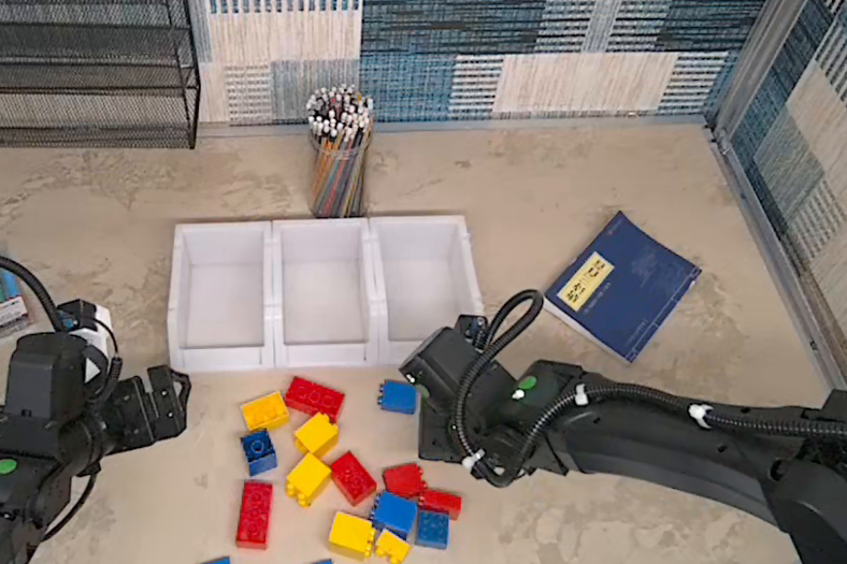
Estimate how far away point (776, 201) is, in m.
1.145
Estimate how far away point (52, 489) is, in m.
0.605
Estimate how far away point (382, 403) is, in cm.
94.0
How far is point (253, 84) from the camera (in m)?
1.204
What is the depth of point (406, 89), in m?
1.221
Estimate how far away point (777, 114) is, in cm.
114.1
